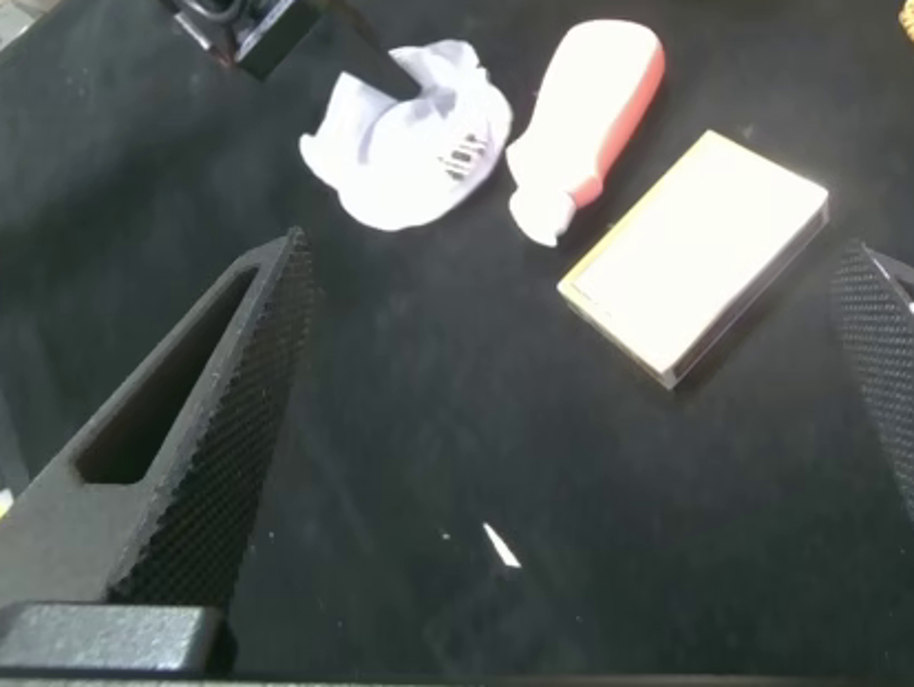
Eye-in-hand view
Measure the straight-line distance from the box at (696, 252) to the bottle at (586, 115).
9 cm
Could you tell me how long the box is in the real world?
10 cm
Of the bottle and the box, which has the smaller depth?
The box
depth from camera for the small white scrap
28 cm
